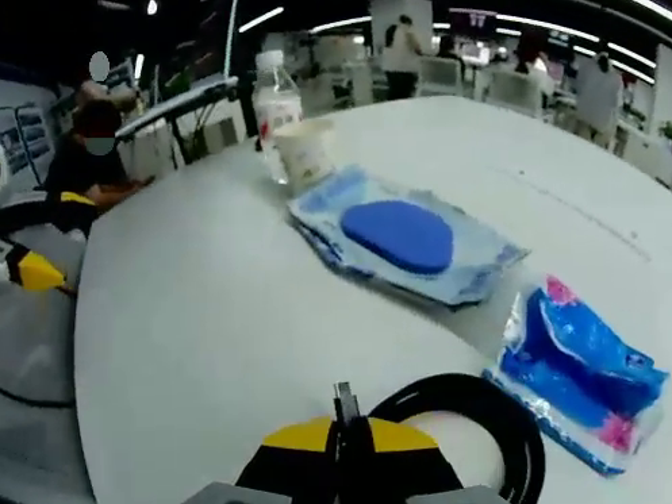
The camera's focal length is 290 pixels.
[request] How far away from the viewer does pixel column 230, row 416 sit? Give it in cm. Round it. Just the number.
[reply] 14
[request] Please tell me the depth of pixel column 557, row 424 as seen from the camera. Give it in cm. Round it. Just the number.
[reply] 11
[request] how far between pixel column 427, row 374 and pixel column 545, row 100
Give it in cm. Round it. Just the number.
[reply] 279
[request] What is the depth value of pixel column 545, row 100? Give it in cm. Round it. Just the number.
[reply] 175
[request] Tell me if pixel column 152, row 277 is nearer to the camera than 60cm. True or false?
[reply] true
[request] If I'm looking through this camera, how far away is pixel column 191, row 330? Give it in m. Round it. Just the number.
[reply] 0.20
